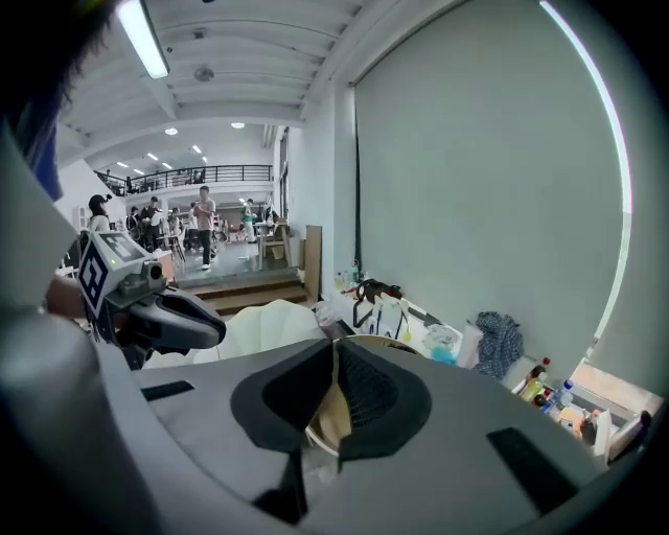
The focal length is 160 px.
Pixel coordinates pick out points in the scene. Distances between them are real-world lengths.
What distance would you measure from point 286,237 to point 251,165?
4785mm

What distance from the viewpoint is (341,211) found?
1463mm

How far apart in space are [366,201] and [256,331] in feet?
4.59

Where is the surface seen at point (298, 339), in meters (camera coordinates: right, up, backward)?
(-0.230, -0.469, -0.912)

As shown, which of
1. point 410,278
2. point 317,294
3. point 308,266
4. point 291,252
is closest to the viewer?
point 410,278

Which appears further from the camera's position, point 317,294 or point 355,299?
point 317,294

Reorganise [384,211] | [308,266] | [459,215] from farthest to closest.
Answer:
1. [308,266]
2. [384,211]
3. [459,215]

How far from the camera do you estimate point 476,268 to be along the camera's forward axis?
0.61 m

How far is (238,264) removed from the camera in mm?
2762

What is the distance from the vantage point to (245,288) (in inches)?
78.66

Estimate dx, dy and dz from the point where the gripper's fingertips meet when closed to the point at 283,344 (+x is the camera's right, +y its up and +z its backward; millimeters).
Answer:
(-336, -484, -849)

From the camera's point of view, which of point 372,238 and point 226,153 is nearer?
point 372,238

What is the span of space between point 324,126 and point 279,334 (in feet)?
6.69

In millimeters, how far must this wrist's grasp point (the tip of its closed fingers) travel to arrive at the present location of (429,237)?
954

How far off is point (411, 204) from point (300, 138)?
7.786 ft

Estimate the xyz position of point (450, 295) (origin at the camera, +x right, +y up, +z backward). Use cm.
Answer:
(63.1, -17.6, -75.5)

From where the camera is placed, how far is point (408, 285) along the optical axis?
1044 mm

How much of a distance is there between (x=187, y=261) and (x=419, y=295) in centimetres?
437.8

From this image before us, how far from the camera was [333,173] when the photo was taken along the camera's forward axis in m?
1.35

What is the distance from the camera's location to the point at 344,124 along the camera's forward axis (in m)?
1.27

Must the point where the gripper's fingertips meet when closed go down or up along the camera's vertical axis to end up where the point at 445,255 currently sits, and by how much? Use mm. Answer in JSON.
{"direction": "up", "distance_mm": 96}

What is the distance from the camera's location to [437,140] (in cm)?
66.4

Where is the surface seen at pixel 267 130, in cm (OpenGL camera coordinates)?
(-259.1, 504.7, -466.9)

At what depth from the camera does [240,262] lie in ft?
9.41

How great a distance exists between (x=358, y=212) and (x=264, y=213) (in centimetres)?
462.7

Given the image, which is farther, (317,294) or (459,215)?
(317,294)

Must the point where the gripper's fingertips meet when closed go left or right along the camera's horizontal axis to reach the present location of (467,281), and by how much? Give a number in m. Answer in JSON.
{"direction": "right", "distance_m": 0.670}
